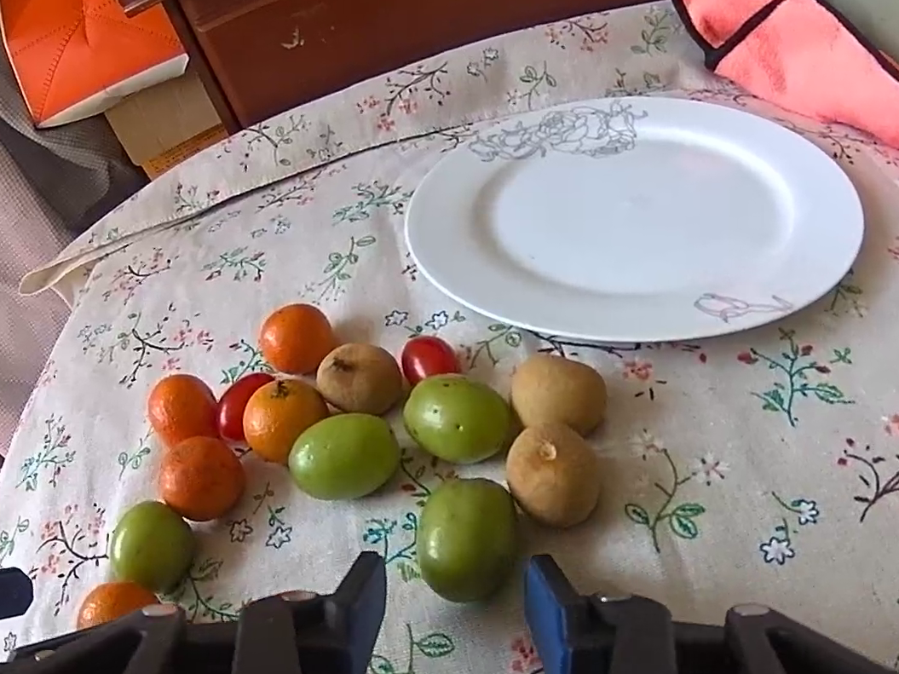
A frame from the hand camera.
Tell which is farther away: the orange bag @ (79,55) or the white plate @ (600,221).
orange bag
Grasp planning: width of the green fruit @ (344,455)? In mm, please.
36
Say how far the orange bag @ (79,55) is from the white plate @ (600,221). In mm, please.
462
